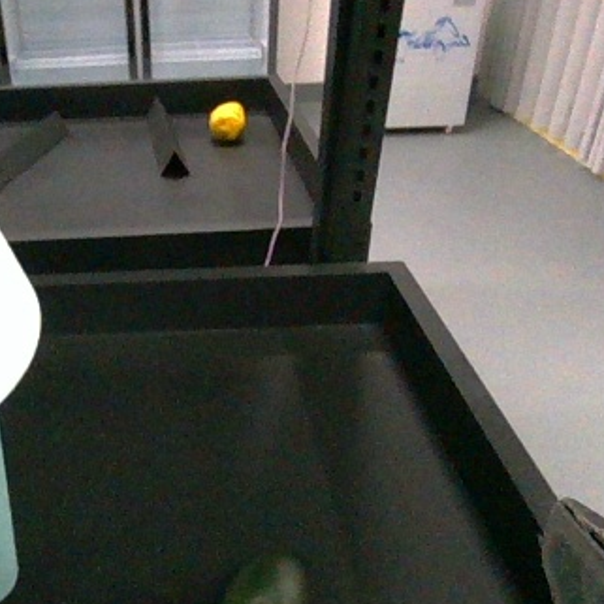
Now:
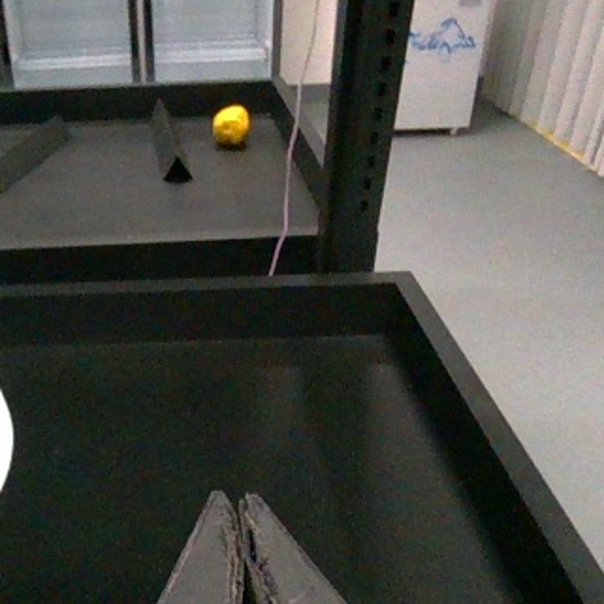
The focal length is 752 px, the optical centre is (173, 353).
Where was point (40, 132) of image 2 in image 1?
[39, 128]
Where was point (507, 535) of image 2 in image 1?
[495, 513]
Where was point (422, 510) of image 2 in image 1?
[414, 491]
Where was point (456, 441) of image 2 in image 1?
[447, 424]
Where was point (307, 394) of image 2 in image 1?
[302, 381]
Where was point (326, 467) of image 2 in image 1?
[320, 451]
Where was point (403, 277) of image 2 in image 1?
[396, 267]
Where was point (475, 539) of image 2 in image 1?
[465, 518]
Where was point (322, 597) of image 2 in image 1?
on the gripper
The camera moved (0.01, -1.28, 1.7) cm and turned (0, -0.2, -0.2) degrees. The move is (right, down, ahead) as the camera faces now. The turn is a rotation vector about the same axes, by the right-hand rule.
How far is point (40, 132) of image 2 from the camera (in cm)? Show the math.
Same point in image 1: (39, 128)
Lens distortion: small
Without the rotation = (39, 128) rotated by (0, 0.2, 0.2) degrees = (42, 128)
Shift in y = 128 - 132 = -4 px, too small to triangulate
Depth by eye ≈ 135.7 cm
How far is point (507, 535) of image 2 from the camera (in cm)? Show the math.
Same point in image 1: (495, 513)
Lens distortion: small
Without the rotation = (495, 513) rotated by (0, 0.2, 0.2) degrees = (498, 514)
Shift in y = 514 - 535 = -21 px
Pixels from centre = 514 - 353 = 161 px
Depth = (focal length · move down - pixels from centre · move ahead) / shift = (752 · (-1.28) - 161 · 1.7) / (-21) = (-962.56 - 273.7) / (-21) = -1236.26 / (-21) = 58.9 cm
